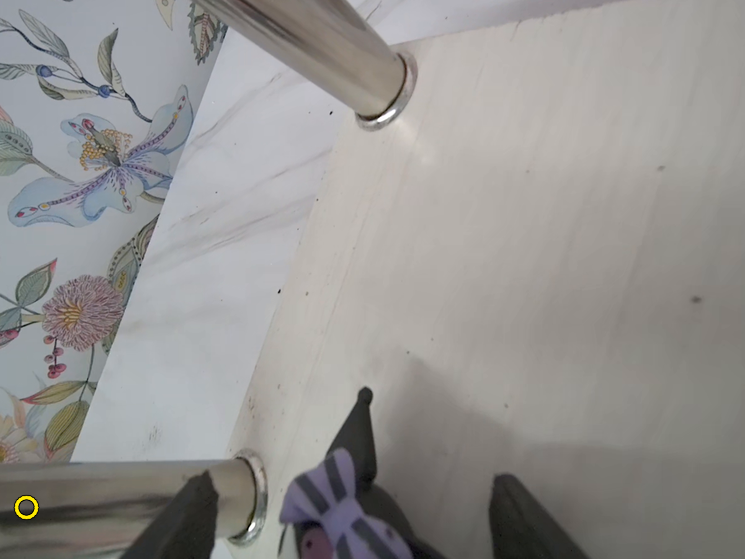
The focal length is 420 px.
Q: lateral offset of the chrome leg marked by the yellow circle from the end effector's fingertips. 8 centimeters left.
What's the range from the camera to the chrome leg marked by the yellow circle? 11 centimeters.
